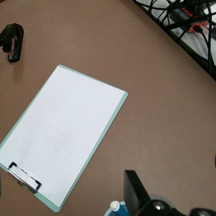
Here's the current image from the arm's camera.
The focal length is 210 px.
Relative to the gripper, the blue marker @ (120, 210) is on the right.
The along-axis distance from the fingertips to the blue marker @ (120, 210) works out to 127 mm.
